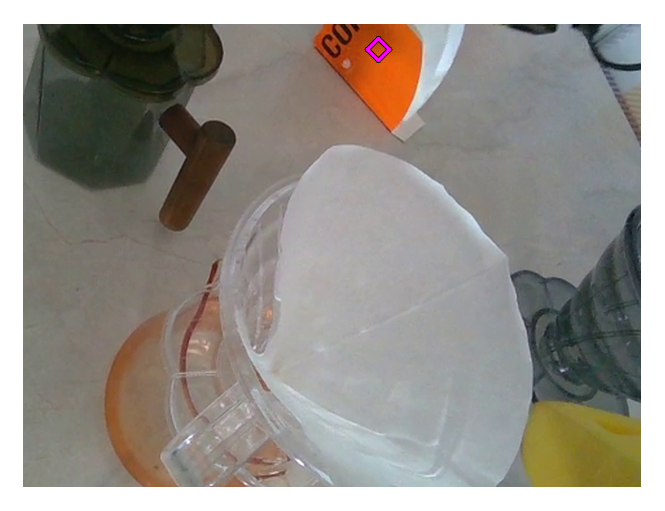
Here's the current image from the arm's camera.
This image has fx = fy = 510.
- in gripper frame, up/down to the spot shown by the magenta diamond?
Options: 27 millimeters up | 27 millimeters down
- 27 millimeters up
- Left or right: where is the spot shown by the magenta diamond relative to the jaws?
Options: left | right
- right
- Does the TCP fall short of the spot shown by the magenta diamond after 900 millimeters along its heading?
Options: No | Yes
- No
